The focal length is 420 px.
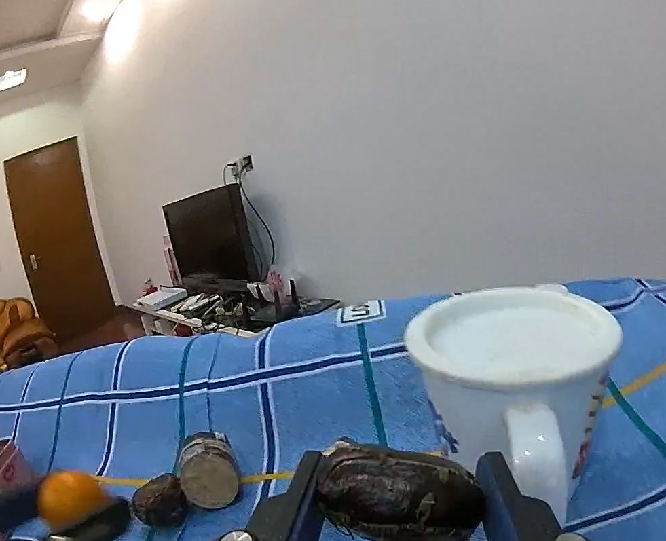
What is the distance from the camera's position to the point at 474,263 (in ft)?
3.860

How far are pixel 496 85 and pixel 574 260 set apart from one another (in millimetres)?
515

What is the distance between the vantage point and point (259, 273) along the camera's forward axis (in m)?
1.801

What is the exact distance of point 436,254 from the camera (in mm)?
1266

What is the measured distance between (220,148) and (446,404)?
78.88 inches

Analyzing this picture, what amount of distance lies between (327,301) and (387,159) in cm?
61.9

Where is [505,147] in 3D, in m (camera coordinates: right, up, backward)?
(0.439, 0.345, -1.014)

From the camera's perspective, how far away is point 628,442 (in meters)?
0.172

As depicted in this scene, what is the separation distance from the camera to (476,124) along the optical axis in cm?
105.5

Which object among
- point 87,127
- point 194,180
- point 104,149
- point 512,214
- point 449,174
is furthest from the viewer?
point 87,127

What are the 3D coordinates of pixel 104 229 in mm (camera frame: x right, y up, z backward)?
(-2366, 523, -3852)

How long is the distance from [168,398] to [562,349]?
289 millimetres

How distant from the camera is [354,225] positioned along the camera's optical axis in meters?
1.478

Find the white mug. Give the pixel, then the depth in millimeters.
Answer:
[514, 382], 135 millimeters

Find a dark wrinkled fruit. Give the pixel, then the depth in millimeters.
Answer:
[402, 498], 85 millimeters

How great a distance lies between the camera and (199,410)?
0.297 m

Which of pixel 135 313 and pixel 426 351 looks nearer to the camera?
pixel 426 351

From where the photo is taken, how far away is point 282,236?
70.05 inches

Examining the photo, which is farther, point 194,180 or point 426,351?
point 194,180
